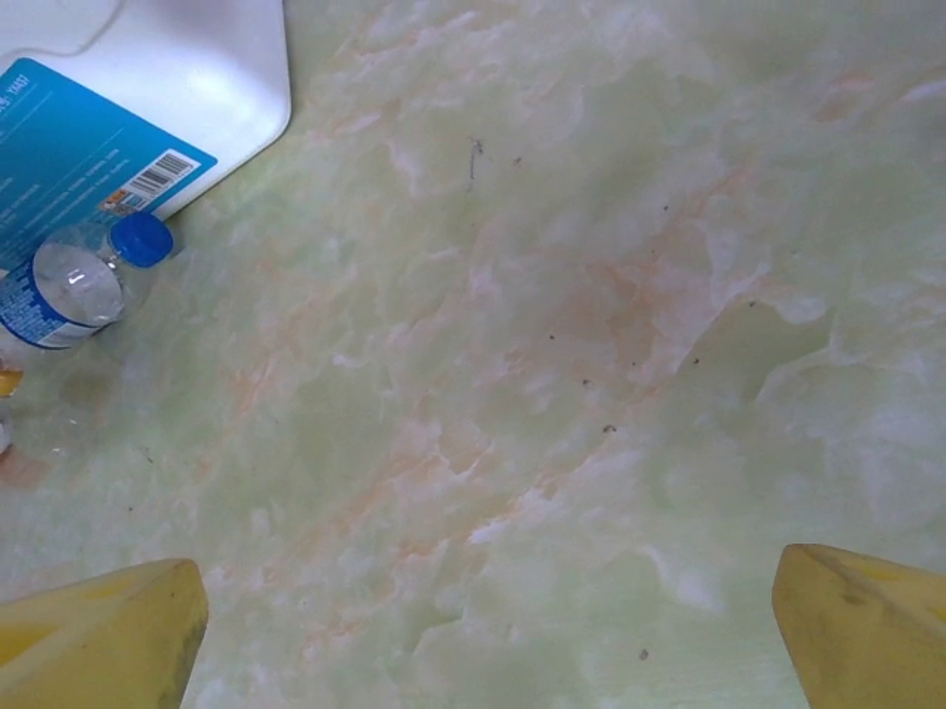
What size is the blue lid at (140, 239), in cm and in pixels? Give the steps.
True size ~ 3.1 cm
Endpoints: (123, 257), (160, 220)
Apparent size = sqrt((160 - 123)**2 + (257 - 220)**2) = 52 px
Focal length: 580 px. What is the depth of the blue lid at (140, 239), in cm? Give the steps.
Distance from the camera = focal length * true size / apparent size = 580 * 3.1 / 52 = 34.6 cm
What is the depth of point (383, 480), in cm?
24.5
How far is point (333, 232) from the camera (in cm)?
29.7
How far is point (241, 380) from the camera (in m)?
0.31
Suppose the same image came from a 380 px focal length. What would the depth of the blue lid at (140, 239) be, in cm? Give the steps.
Distance from the camera = focal length * true size / apparent size = 380 * 3.1 / 52 = 22.7 cm
